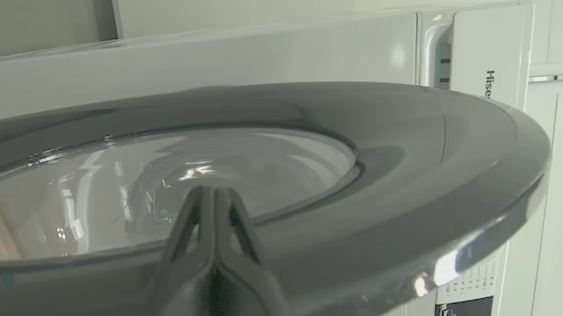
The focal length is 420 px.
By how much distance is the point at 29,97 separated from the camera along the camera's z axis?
18.25 inches

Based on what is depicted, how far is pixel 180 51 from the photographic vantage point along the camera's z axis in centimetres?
46.0

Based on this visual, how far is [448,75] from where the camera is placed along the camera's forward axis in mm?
482

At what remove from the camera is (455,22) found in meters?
0.465

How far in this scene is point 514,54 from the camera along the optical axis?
18.56 inches

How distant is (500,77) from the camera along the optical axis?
0.479m

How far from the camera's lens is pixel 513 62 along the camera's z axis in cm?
47.4

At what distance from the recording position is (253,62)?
472 millimetres
